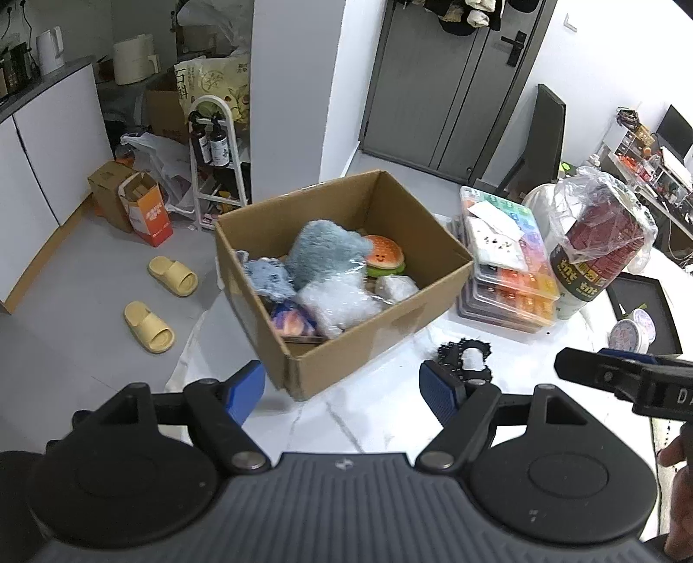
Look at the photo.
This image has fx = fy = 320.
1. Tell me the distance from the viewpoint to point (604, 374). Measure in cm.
11.7
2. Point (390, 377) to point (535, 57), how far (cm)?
173.6
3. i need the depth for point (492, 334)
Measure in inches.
14.4
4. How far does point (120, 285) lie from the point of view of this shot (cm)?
107.5
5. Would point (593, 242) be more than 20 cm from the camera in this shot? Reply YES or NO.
YES
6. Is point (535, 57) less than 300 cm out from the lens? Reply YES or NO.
YES
